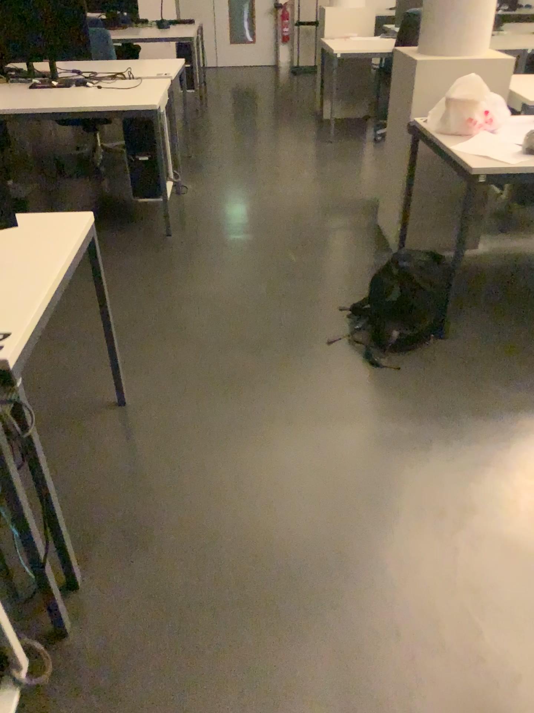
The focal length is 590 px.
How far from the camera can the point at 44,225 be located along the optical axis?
1.70m

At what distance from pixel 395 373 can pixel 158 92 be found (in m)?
2.13

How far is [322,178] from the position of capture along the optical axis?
4379 mm

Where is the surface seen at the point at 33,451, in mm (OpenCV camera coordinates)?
(-480, 211, 1221)

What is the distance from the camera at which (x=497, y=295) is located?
2852mm

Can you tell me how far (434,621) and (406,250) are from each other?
82.5 inches

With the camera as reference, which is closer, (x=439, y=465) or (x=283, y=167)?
(x=439, y=465)

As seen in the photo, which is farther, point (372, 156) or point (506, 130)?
point (372, 156)

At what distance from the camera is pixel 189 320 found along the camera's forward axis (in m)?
2.70

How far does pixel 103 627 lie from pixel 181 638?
7.9 inches

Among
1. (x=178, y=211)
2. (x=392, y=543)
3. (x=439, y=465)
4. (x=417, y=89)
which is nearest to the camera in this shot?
(x=392, y=543)

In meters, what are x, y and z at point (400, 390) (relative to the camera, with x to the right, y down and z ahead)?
(0.51, 0.16, 2.24)

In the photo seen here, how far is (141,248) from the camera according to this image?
11.1 feet

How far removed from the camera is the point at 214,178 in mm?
4438

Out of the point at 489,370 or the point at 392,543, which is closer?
the point at 392,543

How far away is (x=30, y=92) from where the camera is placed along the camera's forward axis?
3.40 m

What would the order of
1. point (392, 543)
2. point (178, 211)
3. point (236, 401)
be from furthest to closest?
point (178, 211)
point (236, 401)
point (392, 543)

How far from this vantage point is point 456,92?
246 centimetres

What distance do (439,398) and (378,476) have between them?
485mm

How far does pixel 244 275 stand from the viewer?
10.1 feet

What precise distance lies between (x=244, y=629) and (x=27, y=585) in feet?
1.73

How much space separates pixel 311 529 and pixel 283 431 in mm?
430

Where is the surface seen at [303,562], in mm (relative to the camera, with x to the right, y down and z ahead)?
(102, 582, 1614)
